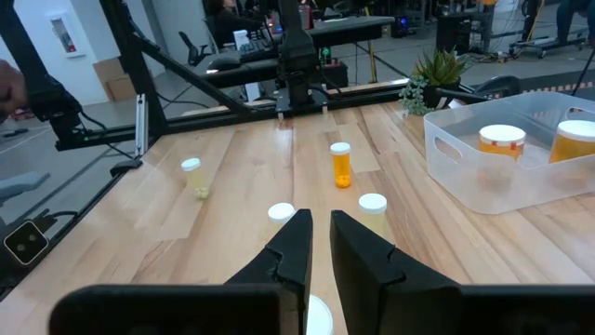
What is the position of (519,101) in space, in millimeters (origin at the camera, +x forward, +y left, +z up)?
(426, -316, 96)

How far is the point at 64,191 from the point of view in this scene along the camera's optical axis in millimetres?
615

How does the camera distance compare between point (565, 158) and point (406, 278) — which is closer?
point (406, 278)

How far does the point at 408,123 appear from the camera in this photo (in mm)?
593

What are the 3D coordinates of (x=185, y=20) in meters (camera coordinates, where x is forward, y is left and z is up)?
(4.358, 1.630, 2.164)

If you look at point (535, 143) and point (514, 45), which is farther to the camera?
point (514, 45)

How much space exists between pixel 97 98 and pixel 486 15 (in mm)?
4938

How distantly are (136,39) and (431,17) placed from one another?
4.371m

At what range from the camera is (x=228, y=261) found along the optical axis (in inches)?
13.23

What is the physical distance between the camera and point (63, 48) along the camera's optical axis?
372.5 cm

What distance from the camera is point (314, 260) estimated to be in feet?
1.047

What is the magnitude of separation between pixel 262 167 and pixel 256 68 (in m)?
0.432

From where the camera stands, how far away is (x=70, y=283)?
339 mm

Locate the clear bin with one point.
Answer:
(521, 167)

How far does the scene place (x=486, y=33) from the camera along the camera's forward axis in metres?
3.435

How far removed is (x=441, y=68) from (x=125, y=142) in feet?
2.411

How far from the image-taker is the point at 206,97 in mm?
831
